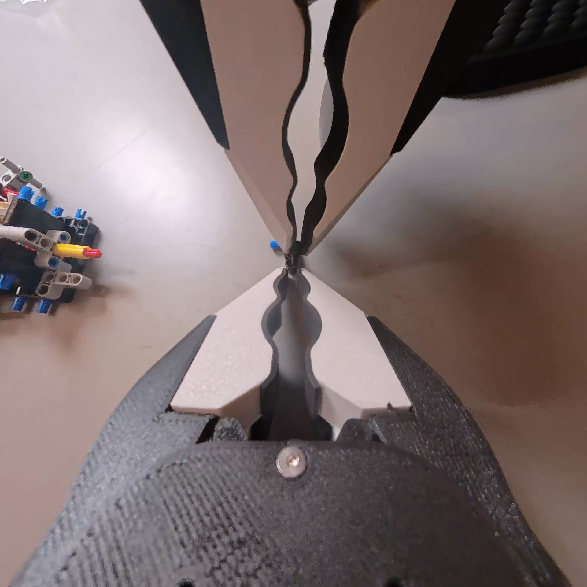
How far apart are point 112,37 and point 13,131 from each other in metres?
0.123

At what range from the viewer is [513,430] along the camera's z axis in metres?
0.128

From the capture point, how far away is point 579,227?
0.521 ft

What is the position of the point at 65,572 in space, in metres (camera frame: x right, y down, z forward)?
(-0.035, 0.042, 0.037)

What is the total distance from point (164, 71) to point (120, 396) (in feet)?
0.853

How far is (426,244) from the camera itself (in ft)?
0.523

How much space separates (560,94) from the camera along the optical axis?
19.0 cm

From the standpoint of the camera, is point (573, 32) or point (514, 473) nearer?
point (514, 473)

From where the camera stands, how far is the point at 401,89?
75mm

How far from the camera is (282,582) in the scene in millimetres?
37

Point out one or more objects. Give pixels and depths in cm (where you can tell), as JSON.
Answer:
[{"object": "partly built lego model", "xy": [44, 251], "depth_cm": 13.8}, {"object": "small blue pin", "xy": [274, 244]}]

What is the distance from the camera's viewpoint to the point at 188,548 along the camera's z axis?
0.040m

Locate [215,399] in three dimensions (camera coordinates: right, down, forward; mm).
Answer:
(-21, 28, 66)

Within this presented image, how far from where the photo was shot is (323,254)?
0.525 feet

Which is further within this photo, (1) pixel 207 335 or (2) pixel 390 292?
(2) pixel 390 292

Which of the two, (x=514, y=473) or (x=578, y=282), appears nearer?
(x=514, y=473)

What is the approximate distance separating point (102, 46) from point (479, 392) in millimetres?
401

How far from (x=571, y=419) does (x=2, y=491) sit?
0.973ft
